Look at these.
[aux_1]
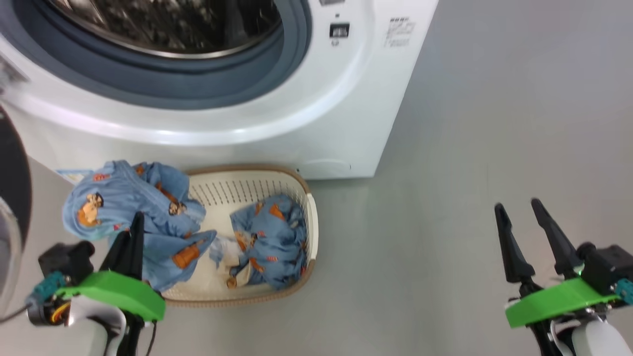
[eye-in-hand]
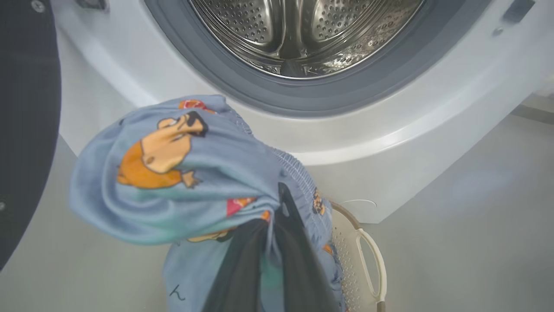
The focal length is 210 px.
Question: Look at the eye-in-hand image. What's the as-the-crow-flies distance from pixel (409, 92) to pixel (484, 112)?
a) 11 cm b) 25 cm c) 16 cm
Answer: a) 11 cm

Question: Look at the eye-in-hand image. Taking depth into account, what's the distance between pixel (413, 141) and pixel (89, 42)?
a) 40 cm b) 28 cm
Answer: a) 40 cm

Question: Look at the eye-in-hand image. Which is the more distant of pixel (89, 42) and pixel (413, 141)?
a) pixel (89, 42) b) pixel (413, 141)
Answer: b) pixel (413, 141)

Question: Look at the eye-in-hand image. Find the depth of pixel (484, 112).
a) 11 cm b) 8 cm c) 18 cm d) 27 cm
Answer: d) 27 cm

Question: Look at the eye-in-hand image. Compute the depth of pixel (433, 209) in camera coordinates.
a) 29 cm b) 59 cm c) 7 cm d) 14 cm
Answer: b) 59 cm

